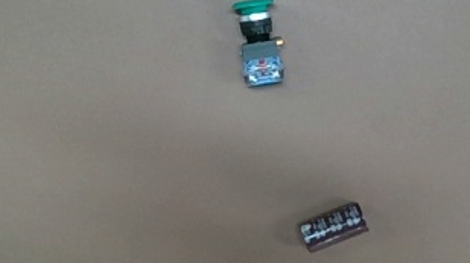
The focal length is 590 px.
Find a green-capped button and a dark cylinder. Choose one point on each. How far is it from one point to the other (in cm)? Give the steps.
Green-capped button: pixel (256, 47), depth ≈ 53.9 cm
Dark cylinder: pixel (335, 227), depth ≈ 56.0 cm
Difference across the image ≈ 18.4 cm
Depth difference = 56.0 - 53.9 = 2.1 cm
Total distance = √(difference across the image² + depth difference²) = √(18.4² + 2.1²) = 18.5 cm
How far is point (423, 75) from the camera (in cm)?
56.4
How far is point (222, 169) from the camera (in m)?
0.579
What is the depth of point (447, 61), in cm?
56.2
